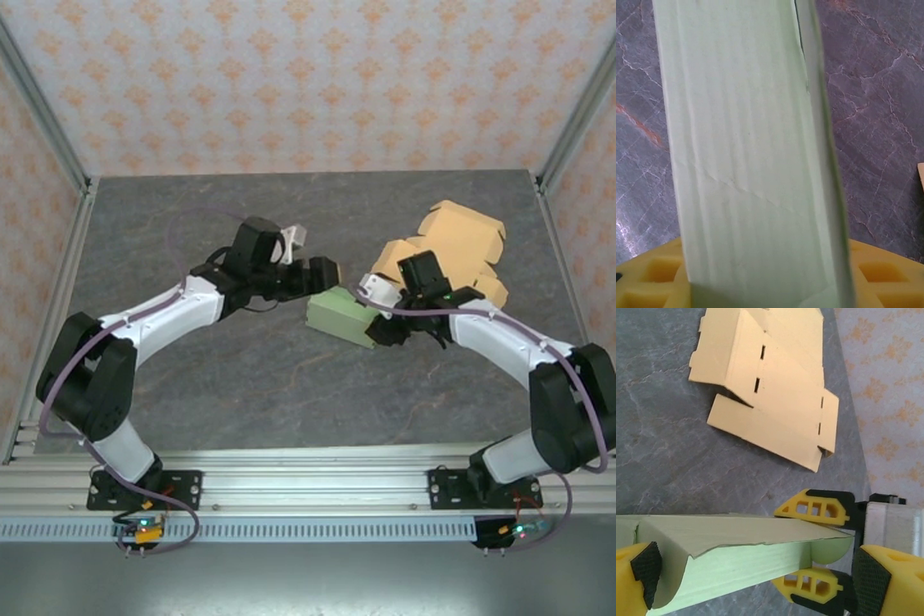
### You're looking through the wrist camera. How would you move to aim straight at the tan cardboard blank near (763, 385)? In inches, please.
0.3 inches right / 0.9 inches up

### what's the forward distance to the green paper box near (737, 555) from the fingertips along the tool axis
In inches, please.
1.3 inches

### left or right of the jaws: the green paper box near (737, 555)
left

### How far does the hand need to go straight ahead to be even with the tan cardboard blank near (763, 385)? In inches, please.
9.7 inches

